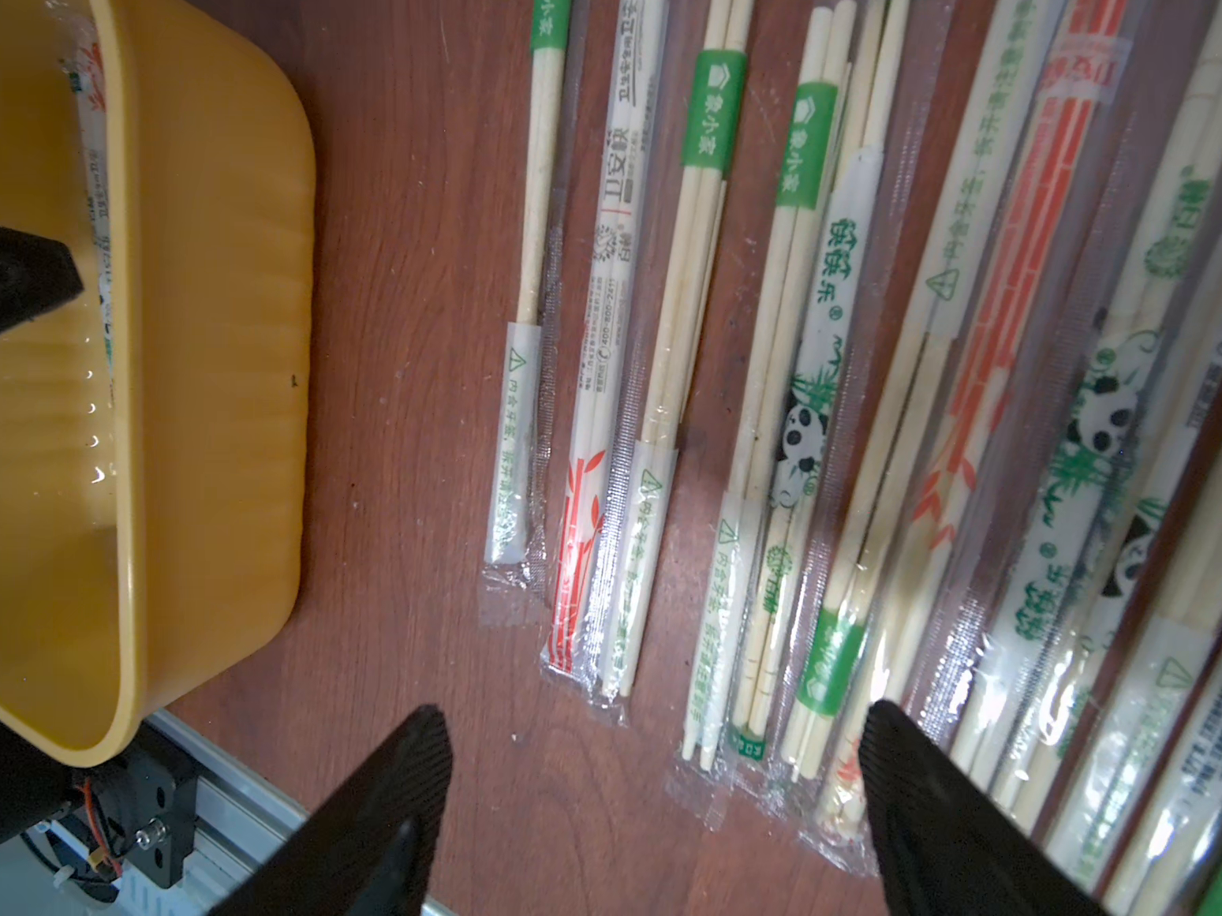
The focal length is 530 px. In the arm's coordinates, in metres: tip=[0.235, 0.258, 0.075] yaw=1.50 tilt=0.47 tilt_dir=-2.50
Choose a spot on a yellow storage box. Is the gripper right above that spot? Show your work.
Yellow storage box: at (144, 611)
Spot straight below the gripper: (734, 606)
Gap right in the picture ≈ -0.166 m
Gap up in the picture ≈ -0.005 m
Picture right, in the arm's axes = (cos(yaw), sin(yaw)) = (cos(1.50), sin(1.50)) = (0.071, 0.997)
Picture up, in the arm's axes = (-sin(yaw), cos(yaw)) = (-0.997, 0.071)
Move = gap right × picture right + gap up × picture up = -0.166 × (0.071, 0.997) + (-0.005) × (-0.997, 0.071) = (-0.007, -0.166) m
Goal = tip + move = (0.235, 0.258) + (-0.007, -0.166) = (0.228, 0.092) m
Distance to move = √((-0.007)² + (-0.166)²) = 0.166 m
Lined up (within 0.02 m)? 0.166 ≥ 0.02, so no
